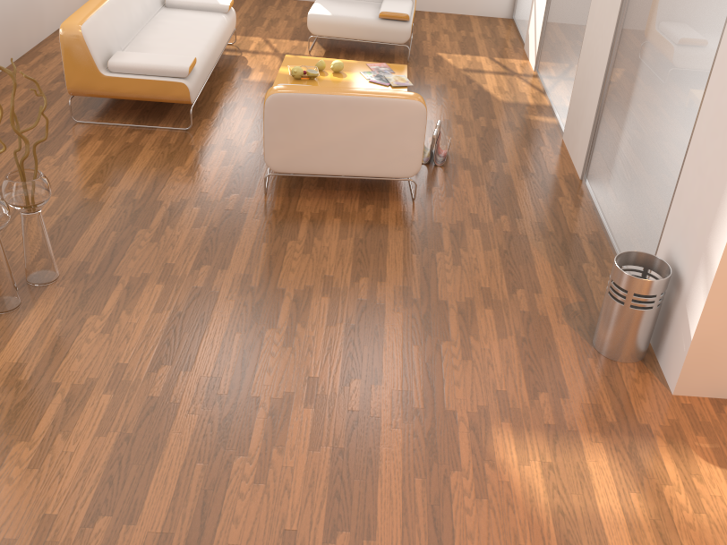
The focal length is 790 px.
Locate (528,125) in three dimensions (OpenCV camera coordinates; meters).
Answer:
(1.25, -1.11, 5.98)

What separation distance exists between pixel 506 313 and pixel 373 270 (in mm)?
723

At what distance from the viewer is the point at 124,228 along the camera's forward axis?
430 centimetres

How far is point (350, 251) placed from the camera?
13.9ft

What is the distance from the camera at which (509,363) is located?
139 inches

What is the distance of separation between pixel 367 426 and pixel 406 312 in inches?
32.0

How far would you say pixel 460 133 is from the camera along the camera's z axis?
5748 millimetres

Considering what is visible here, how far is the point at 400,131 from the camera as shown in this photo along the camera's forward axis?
4.50m

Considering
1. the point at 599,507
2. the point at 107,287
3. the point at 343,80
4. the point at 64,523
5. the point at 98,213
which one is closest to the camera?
the point at 64,523

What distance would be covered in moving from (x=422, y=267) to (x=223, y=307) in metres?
1.07

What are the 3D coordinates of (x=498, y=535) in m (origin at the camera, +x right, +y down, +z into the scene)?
(0.46, 0.90, 2.71)

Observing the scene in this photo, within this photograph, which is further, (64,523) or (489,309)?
(489,309)

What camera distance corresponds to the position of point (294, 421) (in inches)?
123

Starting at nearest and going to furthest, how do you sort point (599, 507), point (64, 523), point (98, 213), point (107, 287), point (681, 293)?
point (64, 523) → point (599, 507) → point (681, 293) → point (107, 287) → point (98, 213)

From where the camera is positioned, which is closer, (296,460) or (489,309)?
(296,460)

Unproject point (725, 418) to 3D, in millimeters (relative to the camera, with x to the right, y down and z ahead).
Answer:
(1527, 615, 3294)

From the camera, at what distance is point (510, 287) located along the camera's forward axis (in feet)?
13.3

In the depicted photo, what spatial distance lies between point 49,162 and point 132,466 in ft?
8.79

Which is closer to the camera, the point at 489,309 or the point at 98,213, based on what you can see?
the point at 489,309

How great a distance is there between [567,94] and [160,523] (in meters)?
4.42

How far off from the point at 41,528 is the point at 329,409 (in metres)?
1.11

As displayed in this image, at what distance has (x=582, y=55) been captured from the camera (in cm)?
541

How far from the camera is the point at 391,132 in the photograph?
451 cm
